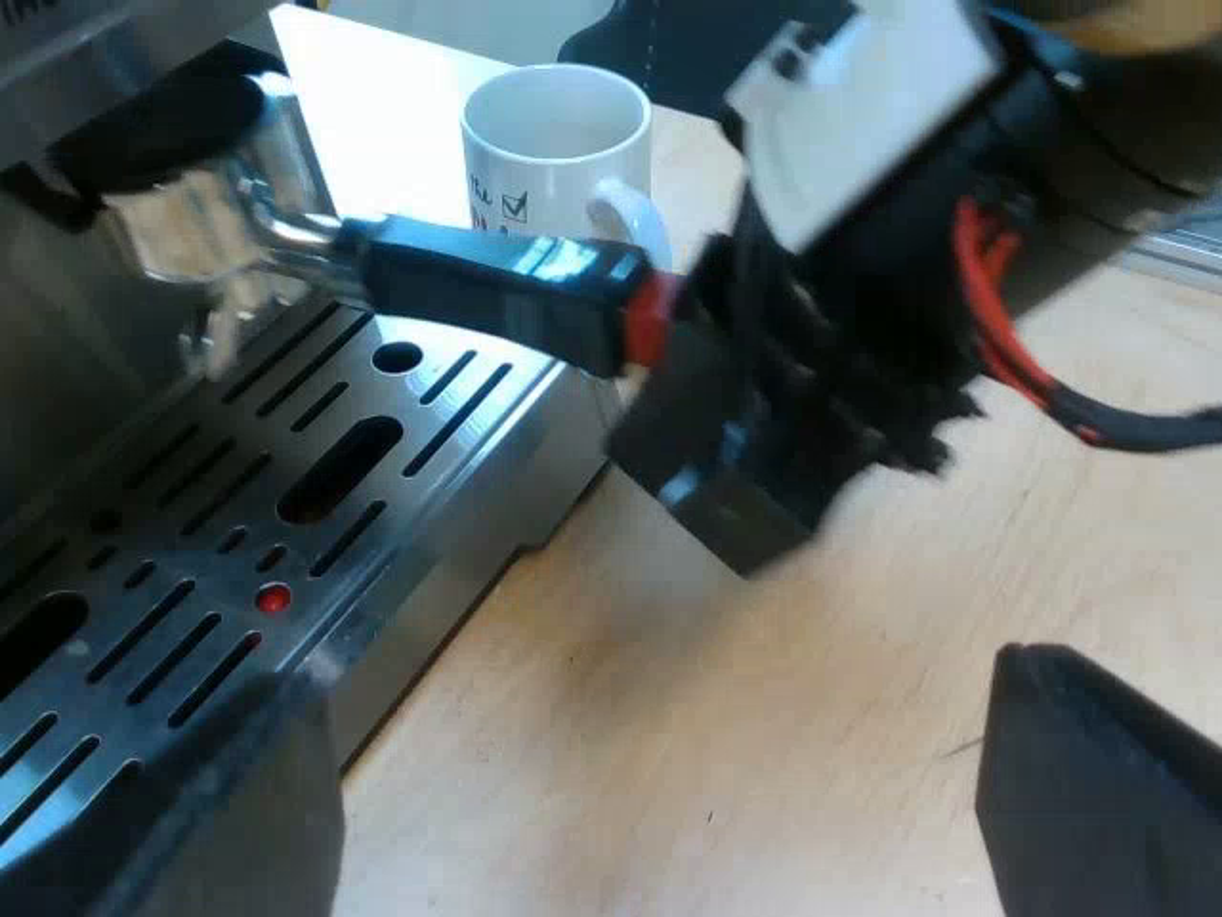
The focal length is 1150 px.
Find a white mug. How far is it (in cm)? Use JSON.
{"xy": [554, 142], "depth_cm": 53.3}
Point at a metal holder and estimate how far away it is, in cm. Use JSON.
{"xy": [191, 220], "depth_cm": 29.8}
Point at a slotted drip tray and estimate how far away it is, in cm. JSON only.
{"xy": [287, 535], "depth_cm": 37.4}
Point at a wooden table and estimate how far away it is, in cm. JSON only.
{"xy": [764, 707], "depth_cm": 39.7}
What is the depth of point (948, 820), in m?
0.369
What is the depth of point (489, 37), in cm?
162.3
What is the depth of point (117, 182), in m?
0.281
